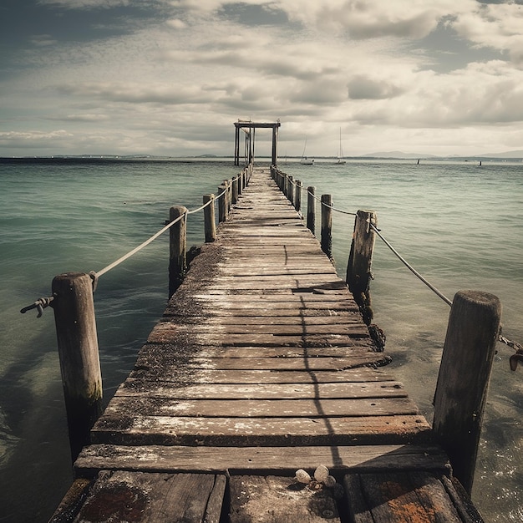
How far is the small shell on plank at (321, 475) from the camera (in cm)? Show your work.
Edges: (325, 466), (316, 481)
Actual size ≈ 9.8 cm
Size in the image = sqrt((325 - 316)^2 + (481 - 466)^2) = 17 px
Focal length ≈ 390 px
Depth = focal length * actual size / size in the image = 390 * 9.8 / 17 = 224.8 cm
